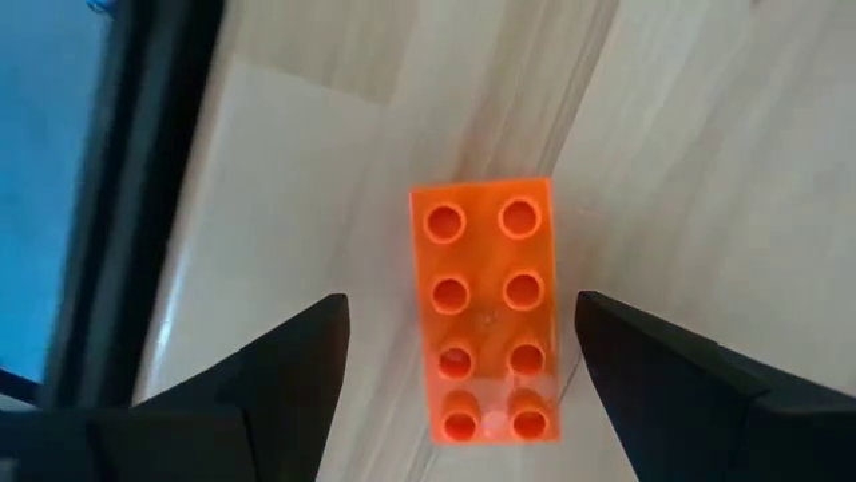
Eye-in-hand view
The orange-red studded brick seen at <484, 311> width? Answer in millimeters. 31 mm.
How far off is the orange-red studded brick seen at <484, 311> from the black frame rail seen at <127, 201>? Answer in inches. 4.1 in.
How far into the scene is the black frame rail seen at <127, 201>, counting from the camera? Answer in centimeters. 12.2 cm.
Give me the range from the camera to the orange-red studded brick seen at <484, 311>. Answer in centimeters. 9.7 cm.
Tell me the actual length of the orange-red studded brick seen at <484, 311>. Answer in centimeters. 6.0 cm.
